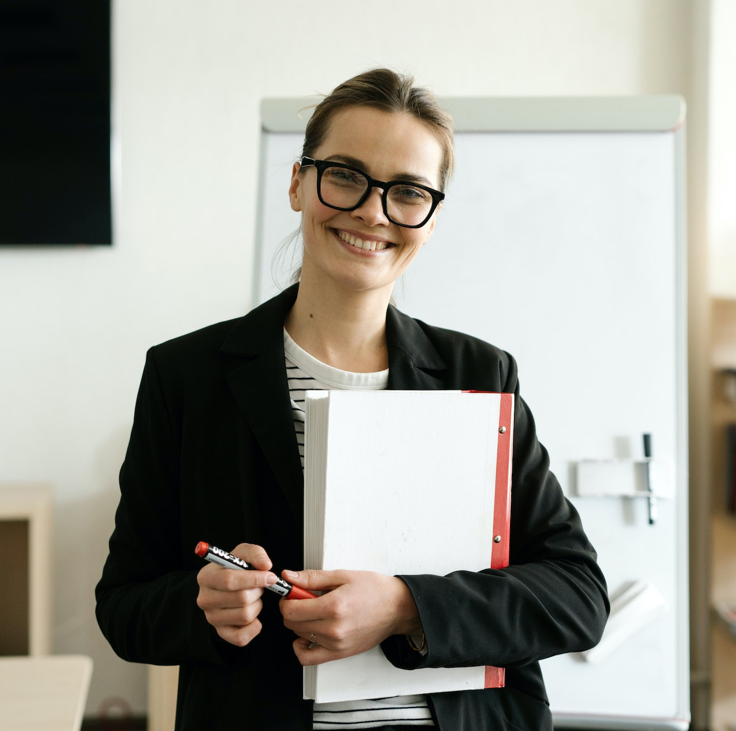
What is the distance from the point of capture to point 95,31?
2137mm

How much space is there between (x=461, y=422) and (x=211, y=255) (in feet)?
5.40

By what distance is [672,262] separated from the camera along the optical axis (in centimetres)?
161

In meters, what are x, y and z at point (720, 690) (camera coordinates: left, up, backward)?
(-1.07, -0.99, -2.16)

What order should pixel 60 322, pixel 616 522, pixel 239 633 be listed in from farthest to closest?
pixel 60 322, pixel 616 522, pixel 239 633

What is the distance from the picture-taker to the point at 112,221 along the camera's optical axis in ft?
7.13

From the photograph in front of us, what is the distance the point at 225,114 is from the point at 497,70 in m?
0.87

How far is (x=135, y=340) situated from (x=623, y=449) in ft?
4.80

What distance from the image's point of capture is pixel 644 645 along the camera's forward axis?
5.05 ft

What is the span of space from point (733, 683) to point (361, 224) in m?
2.08

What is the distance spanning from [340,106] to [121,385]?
1.55 metres

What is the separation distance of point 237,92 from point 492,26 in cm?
84

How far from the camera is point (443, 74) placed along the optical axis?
2.24m

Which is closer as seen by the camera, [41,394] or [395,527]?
[395,527]

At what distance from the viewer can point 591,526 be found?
157 centimetres

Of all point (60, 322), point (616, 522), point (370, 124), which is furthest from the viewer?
point (60, 322)

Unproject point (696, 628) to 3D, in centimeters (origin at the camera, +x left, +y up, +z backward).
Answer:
(-106, -85, -228)

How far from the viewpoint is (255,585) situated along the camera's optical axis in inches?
25.9

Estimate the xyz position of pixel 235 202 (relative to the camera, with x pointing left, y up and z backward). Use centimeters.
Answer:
(42, 52, -223)

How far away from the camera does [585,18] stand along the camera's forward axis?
88.4 inches

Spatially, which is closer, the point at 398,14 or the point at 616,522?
the point at 616,522

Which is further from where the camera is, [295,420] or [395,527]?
[295,420]

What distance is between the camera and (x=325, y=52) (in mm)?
2232
